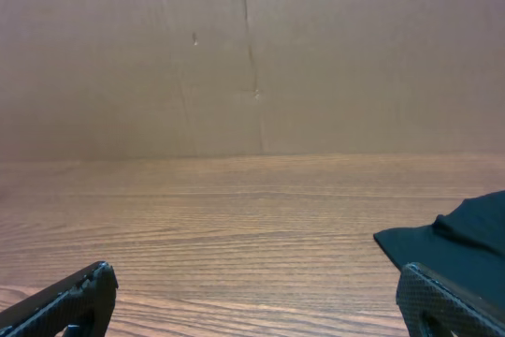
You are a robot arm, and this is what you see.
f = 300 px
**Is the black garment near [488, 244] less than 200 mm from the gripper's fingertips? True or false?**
False

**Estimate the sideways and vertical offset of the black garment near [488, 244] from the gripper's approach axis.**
Right 258 mm and down 147 mm

